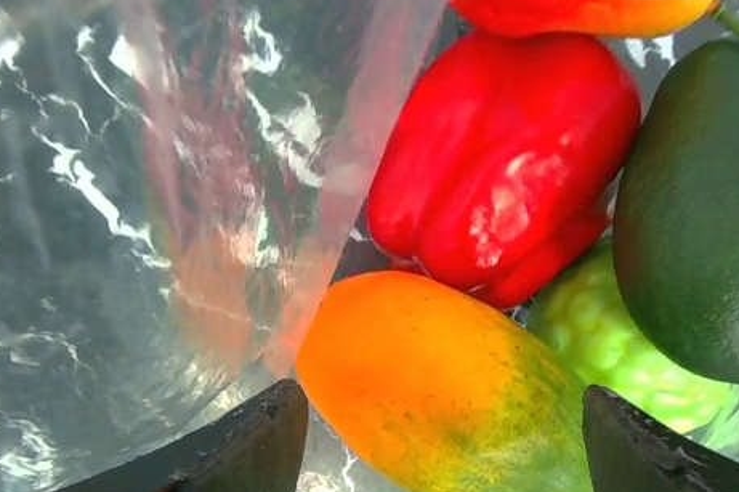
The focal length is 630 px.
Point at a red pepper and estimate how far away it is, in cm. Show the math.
Location: (512, 135)
Edge pixels: (400, 115), (602, 195)
Size in pixels = sqrt((602 - 400)^2 + (195 - 115)^2) = 217 px
True size ≈ 6.8 cm
Depth = focal length * true size / size in pixels = 630 * 6.8 / 217 = 19.7 cm
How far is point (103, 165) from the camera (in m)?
0.233
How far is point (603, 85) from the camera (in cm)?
18.1
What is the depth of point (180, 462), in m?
0.091
